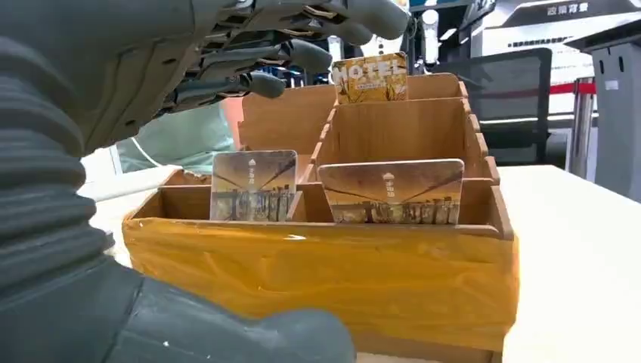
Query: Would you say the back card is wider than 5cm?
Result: no
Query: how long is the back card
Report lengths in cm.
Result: 5.7
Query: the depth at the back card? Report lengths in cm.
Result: 25.4
